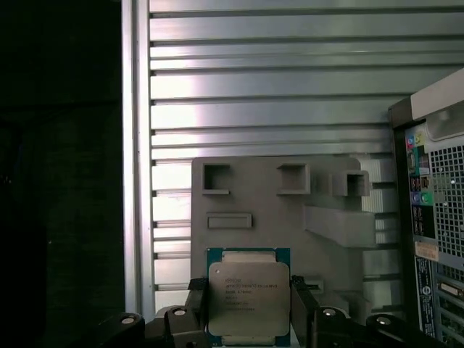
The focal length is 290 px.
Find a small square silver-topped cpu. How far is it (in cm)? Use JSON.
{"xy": [249, 291], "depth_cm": 14.9}
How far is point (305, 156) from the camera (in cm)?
37.7
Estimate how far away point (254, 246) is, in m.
0.363
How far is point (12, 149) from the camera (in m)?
1.114
